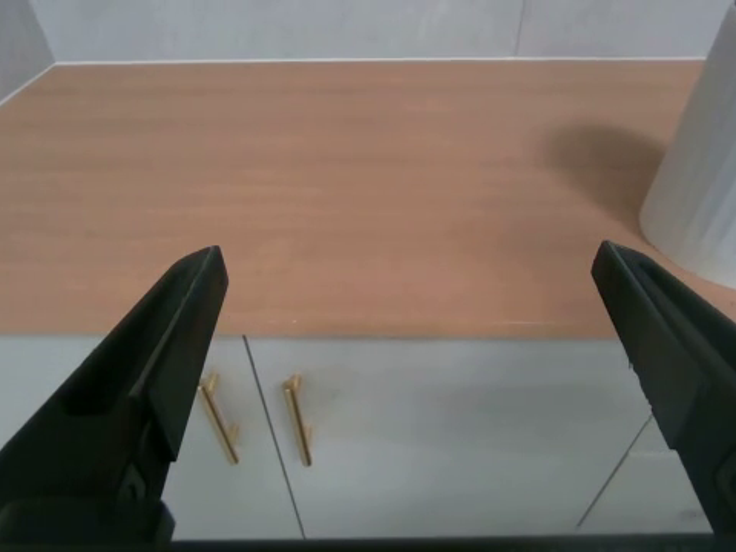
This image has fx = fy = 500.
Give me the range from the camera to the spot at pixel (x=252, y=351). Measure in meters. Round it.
0.41 m

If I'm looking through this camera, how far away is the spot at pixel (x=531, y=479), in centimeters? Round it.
63 cm

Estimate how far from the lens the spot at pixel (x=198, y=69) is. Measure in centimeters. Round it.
81 cm

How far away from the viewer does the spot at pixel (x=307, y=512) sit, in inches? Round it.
29 in

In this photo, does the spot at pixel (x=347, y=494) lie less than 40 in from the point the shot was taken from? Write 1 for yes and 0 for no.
1

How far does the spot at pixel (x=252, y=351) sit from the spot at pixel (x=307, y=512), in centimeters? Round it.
44 cm

